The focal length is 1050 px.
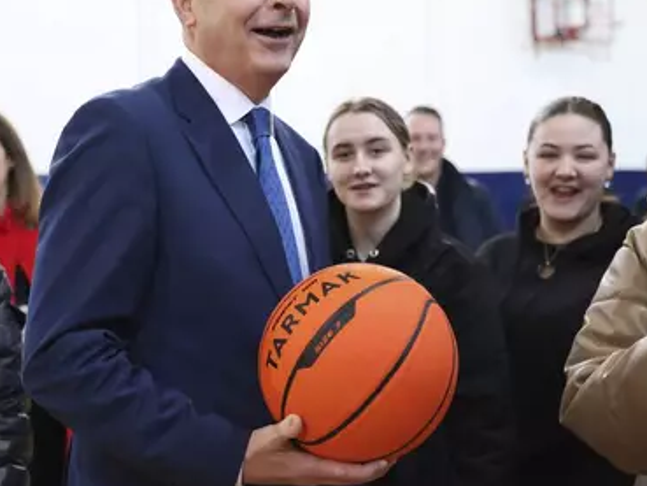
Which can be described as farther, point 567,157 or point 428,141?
point 428,141

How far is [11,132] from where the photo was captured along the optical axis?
143 inches

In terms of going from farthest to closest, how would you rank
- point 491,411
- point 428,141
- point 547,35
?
point 547,35 → point 428,141 → point 491,411

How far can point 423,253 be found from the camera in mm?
2512

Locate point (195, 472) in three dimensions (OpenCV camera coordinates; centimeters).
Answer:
(-17, 31, 140)

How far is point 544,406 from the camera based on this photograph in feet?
8.70

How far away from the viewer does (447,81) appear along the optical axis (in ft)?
34.2

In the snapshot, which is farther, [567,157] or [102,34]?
[102,34]

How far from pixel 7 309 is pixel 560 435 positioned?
137cm

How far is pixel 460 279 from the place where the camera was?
8.12ft

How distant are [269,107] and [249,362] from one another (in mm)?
418

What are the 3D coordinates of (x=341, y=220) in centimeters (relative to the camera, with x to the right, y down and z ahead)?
(4, -6, 266)

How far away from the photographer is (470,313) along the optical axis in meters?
2.44

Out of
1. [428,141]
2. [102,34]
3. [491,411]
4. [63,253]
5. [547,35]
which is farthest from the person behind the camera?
[547,35]

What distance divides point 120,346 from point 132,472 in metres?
0.22

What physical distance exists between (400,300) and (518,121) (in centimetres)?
962

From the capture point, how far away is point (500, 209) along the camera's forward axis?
10.9 m

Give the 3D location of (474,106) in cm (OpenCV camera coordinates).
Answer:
(149, -136, 1062)

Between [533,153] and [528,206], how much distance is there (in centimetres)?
18

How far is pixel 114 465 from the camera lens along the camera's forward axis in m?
1.54

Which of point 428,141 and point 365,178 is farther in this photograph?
point 428,141

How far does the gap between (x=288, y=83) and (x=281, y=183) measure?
7726mm

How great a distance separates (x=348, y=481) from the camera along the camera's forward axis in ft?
4.81
